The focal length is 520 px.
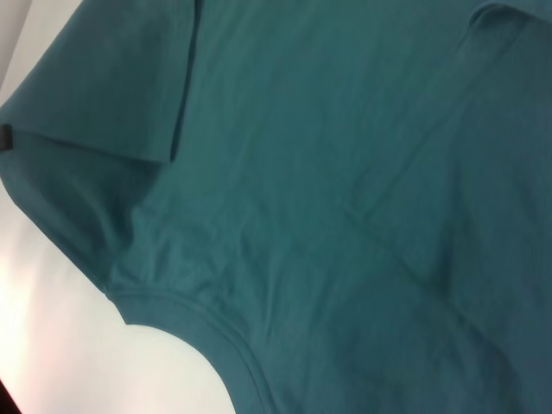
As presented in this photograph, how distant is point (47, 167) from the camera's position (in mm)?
403

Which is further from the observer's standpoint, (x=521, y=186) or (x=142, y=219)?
(x=142, y=219)

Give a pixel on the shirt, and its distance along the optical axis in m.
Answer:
(327, 190), 0.301 m

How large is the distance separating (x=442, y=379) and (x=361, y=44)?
0.191m

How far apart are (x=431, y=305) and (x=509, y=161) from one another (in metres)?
0.074

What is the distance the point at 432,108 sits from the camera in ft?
0.876

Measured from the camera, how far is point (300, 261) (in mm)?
302

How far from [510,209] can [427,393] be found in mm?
89

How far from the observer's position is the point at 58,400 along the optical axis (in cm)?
44.5

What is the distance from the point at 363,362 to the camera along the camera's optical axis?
0.259 m

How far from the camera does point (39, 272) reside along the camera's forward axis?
1.729ft

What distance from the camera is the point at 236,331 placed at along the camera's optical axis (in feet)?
1.063

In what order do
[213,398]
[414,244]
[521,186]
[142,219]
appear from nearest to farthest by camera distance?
[521,186]
[414,244]
[213,398]
[142,219]

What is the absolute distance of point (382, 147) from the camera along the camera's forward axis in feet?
0.926

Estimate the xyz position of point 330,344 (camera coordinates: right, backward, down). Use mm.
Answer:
(28, -274, 72)

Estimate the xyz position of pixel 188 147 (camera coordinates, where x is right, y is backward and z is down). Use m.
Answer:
(-0.067, -0.405, -0.046)

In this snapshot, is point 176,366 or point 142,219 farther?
point 142,219

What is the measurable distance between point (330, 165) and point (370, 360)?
11.1 centimetres
